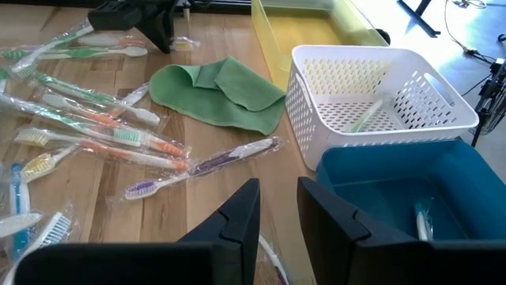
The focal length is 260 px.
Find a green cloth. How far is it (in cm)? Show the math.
Position in the image: (217, 92)
Edge pixels: (160, 70), (282, 111)
Span in the image = sqrt((282 - 160)^2 + (111 - 70)^2) = 129 px
Physical span ≈ 17.3 cm
Depth = focal length * physical span / span in the image = 260 * 17.3 / 129 = 34.9 cm
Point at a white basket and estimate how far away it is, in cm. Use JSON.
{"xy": [343, 75], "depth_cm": 36.7}
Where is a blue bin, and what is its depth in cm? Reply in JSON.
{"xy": [387, 177], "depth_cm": 31.2}
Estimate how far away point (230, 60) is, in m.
0.39
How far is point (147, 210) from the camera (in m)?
0.25
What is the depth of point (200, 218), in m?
0.26
